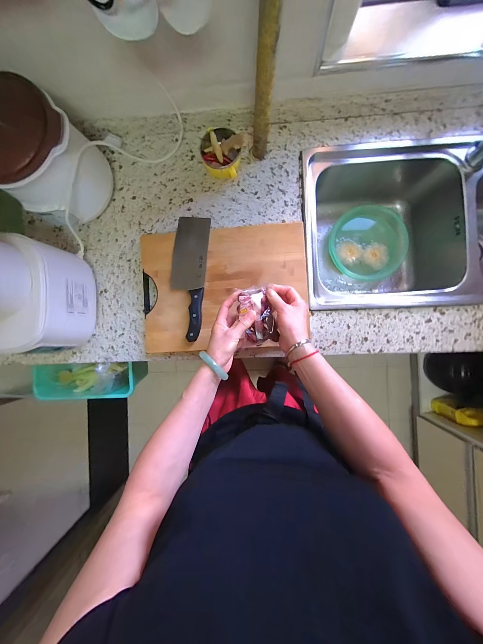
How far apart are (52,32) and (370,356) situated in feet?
5.26

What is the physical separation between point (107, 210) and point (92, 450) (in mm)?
1391

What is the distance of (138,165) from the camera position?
2.022ft

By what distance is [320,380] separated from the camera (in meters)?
0.37

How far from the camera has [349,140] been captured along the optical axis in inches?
22.98

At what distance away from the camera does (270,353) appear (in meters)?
0.58

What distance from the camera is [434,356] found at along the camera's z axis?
1.12 m

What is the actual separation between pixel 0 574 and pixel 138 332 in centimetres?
179.0

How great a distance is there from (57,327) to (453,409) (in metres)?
1.48

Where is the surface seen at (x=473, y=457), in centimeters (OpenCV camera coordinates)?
(86.6, 50.6, 88.7)

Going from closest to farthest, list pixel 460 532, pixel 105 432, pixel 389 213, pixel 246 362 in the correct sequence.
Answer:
pixel 460 532 < pixel 389 213 < pixel 246 362 < pixel 105 432

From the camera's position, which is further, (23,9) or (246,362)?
(246,362)

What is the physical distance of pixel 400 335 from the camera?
56.8 centimetres

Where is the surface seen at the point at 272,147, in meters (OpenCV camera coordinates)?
(0.079, -0.439, 0.596)

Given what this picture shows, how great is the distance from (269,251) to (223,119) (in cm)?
34.4

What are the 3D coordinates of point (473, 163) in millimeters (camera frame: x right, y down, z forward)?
(551, -376, 563)

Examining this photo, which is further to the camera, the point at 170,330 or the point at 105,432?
the point at 105,432

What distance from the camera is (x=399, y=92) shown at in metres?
0.53

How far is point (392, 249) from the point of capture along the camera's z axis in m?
0.73

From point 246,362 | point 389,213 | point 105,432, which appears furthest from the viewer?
point 105,432

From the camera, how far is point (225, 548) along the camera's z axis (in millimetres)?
275

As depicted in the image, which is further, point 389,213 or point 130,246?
point 389,213

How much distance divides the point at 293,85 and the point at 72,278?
0.64 metres
